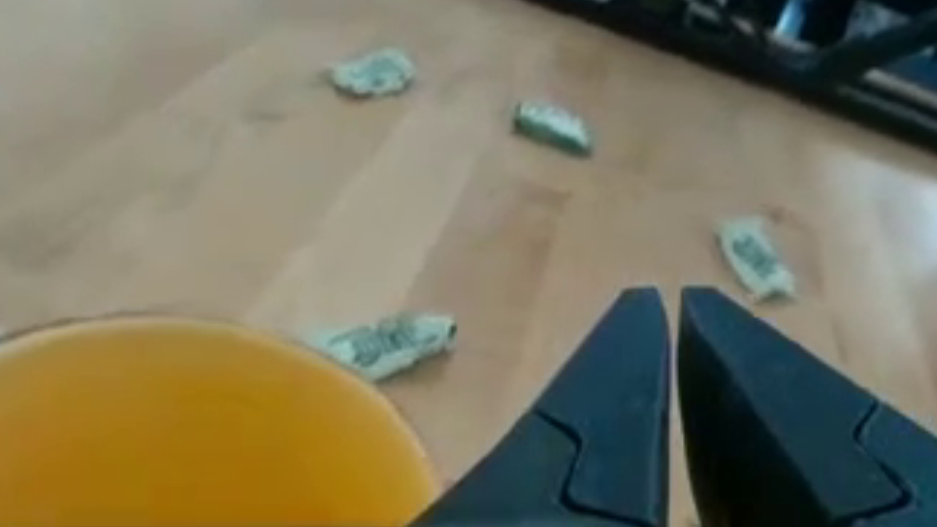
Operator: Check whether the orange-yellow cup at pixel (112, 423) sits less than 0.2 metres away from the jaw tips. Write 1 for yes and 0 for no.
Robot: 1
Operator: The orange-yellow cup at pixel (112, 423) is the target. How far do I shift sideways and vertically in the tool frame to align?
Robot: 0.087 metres to the left / 0.040 metres down
